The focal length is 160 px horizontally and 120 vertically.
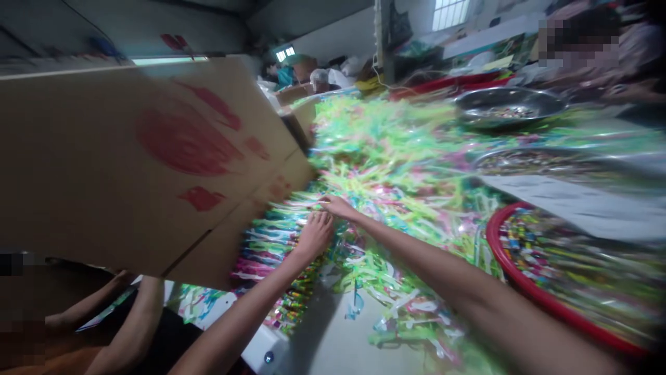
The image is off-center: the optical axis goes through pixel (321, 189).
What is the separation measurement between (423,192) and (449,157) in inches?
8.68

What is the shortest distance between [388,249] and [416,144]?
64.1 centimetres

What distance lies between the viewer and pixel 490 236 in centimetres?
34.5

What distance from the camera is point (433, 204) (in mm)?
519

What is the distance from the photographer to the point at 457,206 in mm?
463

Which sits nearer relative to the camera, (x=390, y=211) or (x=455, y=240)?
(x=455, y=240)

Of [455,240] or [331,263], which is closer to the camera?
[455,240]

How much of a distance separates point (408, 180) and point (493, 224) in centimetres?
27.3

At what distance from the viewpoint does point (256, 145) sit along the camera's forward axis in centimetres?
52.8

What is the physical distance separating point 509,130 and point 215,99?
44.17 inches

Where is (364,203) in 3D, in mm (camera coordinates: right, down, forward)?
(164, 72, 624)

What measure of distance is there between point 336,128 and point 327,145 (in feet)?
0.42

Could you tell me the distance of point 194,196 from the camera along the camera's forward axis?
1.252 ft

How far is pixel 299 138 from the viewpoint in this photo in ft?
2.58

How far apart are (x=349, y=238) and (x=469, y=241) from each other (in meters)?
0.29

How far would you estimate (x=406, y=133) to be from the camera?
0.76m

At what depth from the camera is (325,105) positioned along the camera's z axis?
38.12 inches

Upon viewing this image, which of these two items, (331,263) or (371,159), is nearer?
(331,263)

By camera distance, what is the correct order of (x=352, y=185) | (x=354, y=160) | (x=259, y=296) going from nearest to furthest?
(x=259, y=296) → (x=352, y=185) → (x=354, y=160)

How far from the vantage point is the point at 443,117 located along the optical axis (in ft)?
2.88

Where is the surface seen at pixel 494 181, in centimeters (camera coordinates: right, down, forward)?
(49.6, -2.7, 47.2)

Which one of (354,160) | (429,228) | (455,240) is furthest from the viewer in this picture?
(354,160)

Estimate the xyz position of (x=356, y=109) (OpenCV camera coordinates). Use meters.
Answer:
(0.180, -0.538, 0.843)
